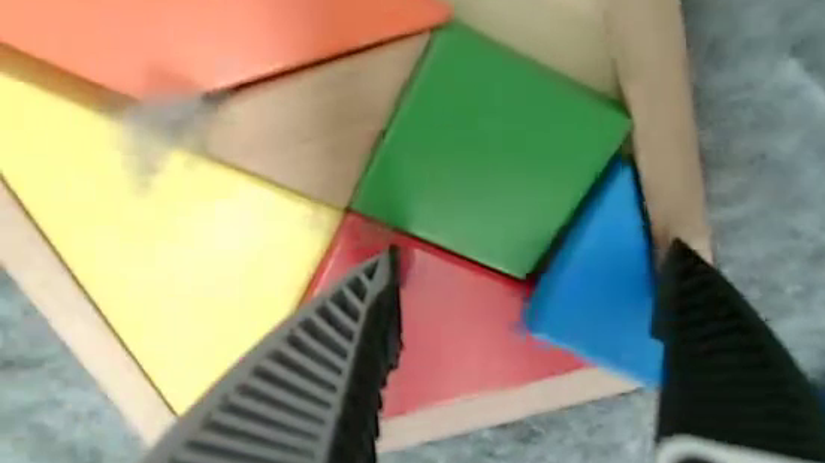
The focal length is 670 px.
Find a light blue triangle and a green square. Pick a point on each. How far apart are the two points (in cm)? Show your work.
Light blue triangle: pixel (592, 297), depth ~ 12.2 cm
Green square: pixel (496, 144), depth ~ 11.2 cm
Offset across the image ~ 3.2 cm
Depth offset = 12.2 - 11.2 = 1.0 cm
Total distance = sqrt(offset across the image**2 + depth offset**2) = sqrt(3.2**2 + 1.0**2) = 3.4 cm
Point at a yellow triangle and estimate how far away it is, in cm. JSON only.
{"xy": [195, 256], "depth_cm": 12.1}
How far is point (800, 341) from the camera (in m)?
0.148
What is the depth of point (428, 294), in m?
0.127
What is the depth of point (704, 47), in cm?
11.5
